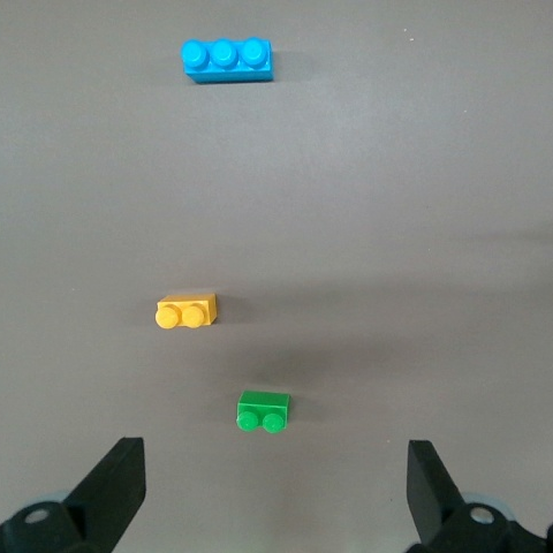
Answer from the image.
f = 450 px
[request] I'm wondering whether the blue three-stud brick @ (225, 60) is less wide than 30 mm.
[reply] no
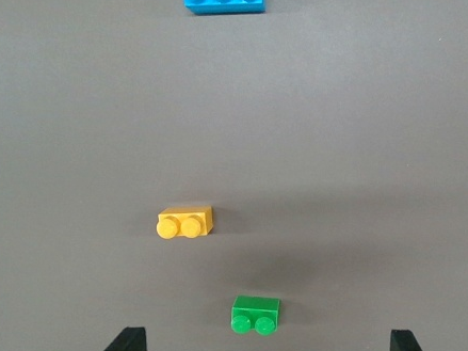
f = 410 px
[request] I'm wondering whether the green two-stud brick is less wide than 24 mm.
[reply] no
